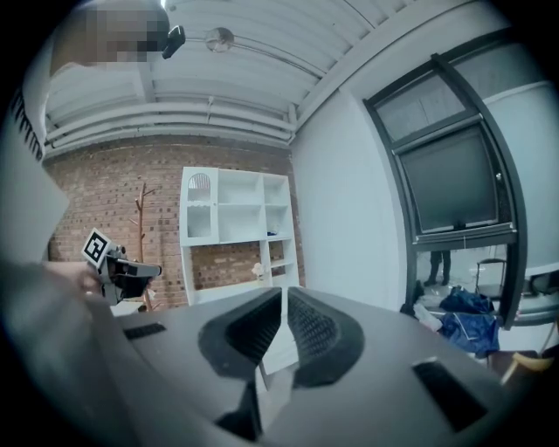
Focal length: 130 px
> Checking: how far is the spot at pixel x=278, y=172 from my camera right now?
~171.9 centimeters
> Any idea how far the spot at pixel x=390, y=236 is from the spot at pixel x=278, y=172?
~147.3 centimeters
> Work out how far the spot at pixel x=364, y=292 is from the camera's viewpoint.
~94.6 centimeters
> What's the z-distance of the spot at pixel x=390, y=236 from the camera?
~77.5 centimeters
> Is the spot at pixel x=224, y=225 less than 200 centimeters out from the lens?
Yep
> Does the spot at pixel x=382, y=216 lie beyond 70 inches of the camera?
Nope
